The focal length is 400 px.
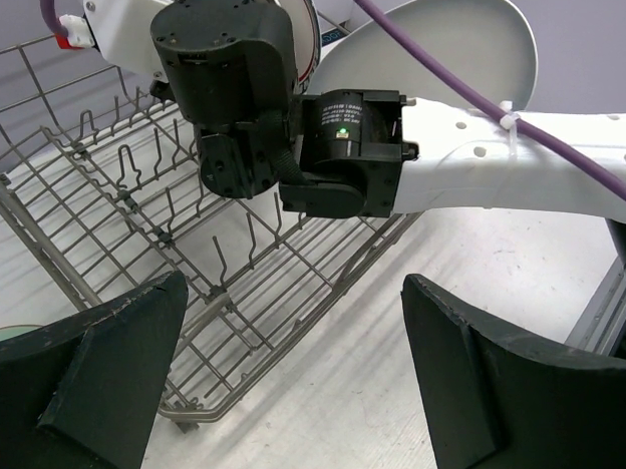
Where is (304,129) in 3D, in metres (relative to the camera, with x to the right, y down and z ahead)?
(-0.006, -0.070, 0.264)

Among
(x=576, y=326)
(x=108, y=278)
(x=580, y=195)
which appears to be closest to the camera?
(x=580, y=195)

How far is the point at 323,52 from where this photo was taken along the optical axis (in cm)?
79.6

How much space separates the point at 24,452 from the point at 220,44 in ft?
0.601

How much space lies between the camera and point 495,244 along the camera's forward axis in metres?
0.612

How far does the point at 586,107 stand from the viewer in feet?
2.213

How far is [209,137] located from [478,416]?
8.38 inches

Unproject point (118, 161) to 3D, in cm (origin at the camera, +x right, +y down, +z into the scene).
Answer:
(-28.2, -10.6, 56.5)

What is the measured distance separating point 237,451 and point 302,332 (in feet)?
0.545

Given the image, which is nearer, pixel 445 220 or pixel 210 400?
pixel 210 400

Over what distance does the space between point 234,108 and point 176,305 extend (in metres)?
0.131

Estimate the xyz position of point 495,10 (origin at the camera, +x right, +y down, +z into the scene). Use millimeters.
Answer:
(181, -223, 391)

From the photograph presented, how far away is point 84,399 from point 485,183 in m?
0.237

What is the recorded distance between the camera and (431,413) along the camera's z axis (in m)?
0.114

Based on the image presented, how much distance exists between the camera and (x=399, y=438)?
1.448ft

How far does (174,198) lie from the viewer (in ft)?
1.806

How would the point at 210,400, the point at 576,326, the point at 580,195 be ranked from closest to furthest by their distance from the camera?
the point at 580,195 → the point at 210,400 → the point at 576,326

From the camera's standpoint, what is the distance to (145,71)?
11.39 inches

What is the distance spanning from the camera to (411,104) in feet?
0.864

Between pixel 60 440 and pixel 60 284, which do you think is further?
pixel 60 284

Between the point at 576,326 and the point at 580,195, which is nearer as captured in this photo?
the point at 580,195

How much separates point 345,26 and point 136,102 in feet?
1.756

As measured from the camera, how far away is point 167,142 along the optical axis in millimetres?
598
